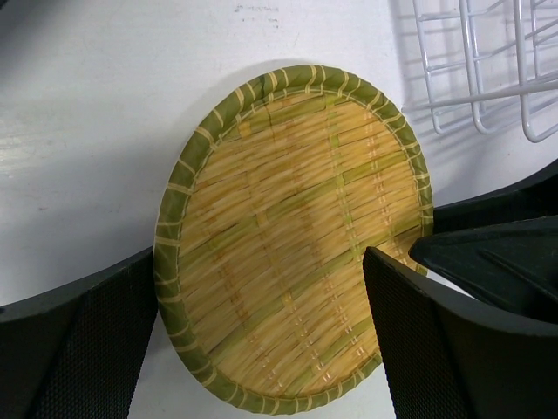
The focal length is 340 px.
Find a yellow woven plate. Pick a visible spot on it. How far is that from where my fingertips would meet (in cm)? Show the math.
Where the fingertips would meet: pixel (264, 252), depth ~ 14.9 cm
Yellow woven plate: pixel (301, 174), depth ~ 16.8 cm
Ahead = object depth - fingertip depth = 16.8 - 14.9 = 1.9 cm
Right of the fingertips ~ 1.7 cm
Down from the fingertips ~ -3.6 cm
Total distance = sqrt(ahead**2 + right**2 + down**2) = sqrt(1.9**2 + 1.7**2 + (-3.6)**2) = 4.4 cm
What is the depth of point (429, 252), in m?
0.188
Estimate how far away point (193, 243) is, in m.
0.139
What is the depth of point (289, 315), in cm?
17.1
